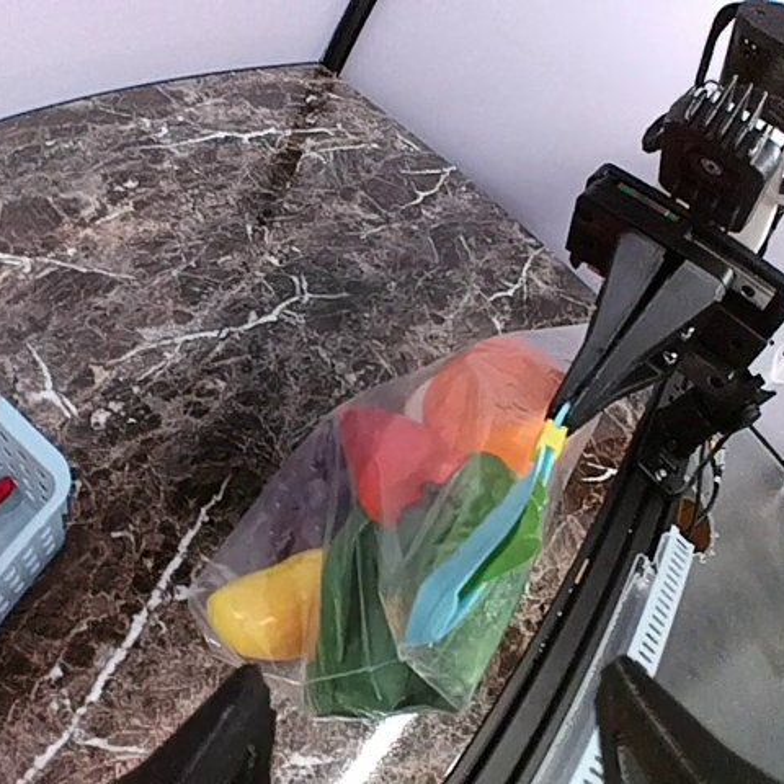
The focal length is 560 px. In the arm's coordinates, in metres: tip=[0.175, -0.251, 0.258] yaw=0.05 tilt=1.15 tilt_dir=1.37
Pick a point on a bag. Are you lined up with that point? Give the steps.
Bag: at (369, 579)
Where the gripper would land if lowered straight down: (222, 732)
Error right in the picture ≈ 0.026 m
Error up in the picture ≈ 0.057 m
Picture right, in the arm's axes = (cos(yaw), sin(yaw)) = (cos(0.05), sin(0.05)) = (0.999, 0.050)
Picture up, in the arm's axes = (-sin(yaw), cos(yaw)) = (-0.050, 0.999)
Move = error right × picture right + error up × picture up = 0.026 × (0.999, 0.050) + 0.057 × (-0.050, 0.999) = (0.023, 0.058) m
Goal = tip + move = (0.175, -0.251) + (0.023, 0.058) = (0.198, -0.193) m
Distance to move = √(0.023² + 0.058²) = 0.062 m
Lined up (within 0.02 m)? 0.062 ≥ 0.02, so no
